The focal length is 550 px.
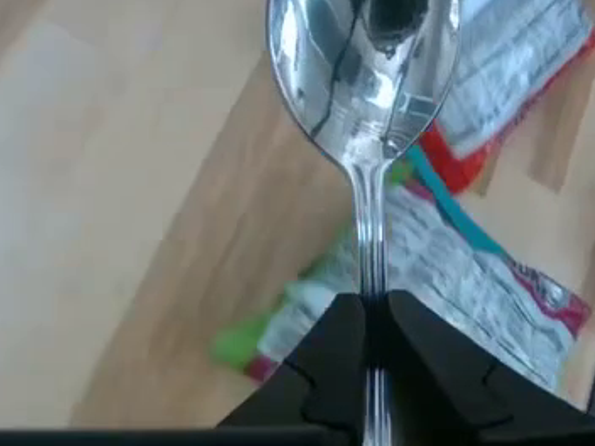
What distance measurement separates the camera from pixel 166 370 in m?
0.224

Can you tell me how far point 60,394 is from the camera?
8.35 inches

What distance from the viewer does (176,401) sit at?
0.224m

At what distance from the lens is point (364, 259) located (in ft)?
0.355

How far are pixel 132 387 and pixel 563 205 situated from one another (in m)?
0.240

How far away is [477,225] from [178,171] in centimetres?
15.0

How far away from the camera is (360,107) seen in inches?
4.22

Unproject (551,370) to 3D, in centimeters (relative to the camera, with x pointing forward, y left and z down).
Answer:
(23.7, -11.4, 6.6)

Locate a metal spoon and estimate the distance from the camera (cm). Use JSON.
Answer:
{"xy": [365, 17], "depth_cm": 10.4}

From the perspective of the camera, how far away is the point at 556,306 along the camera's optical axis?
0.818ft

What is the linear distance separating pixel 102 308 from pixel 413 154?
15.7cm

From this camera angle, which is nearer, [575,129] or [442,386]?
[442,386]

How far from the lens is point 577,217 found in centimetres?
30.0

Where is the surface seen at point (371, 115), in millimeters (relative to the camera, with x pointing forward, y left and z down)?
(108, -15, -21)

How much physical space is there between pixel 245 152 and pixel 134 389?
0.360ft

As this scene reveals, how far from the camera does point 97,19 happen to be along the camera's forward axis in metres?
0.238

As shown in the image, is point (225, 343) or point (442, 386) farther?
point (225, 343)

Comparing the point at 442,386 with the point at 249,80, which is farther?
the point at 249,80
